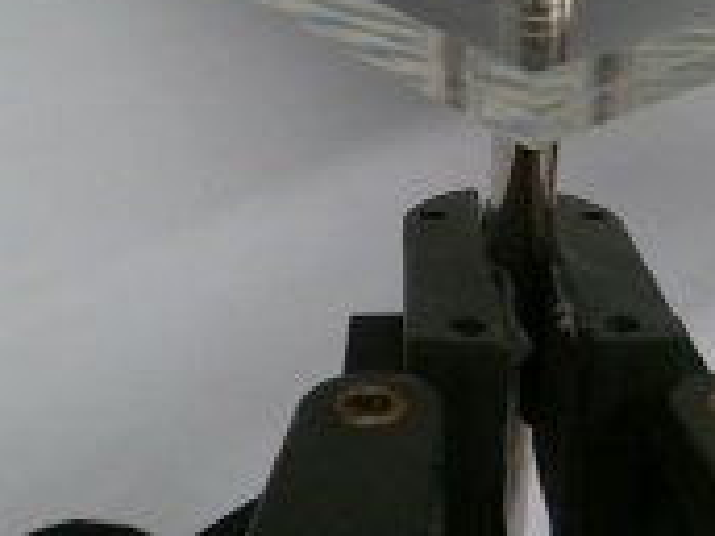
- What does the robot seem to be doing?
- Gripping a shiny metal post
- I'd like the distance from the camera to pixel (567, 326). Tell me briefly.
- 86 mm or so.
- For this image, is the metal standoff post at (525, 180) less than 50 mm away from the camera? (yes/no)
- no
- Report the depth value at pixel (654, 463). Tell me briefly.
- Estimated at 79 mm.
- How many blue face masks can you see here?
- There are no blue face masks in view.
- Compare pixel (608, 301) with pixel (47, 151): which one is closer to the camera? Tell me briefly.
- Pixel (608, 301) is in front.
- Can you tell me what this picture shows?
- A black two-jawed gripper is closed around a shiny metal post that meets the corner of a clear, plastic-looking plate, against a plain pale grey background.
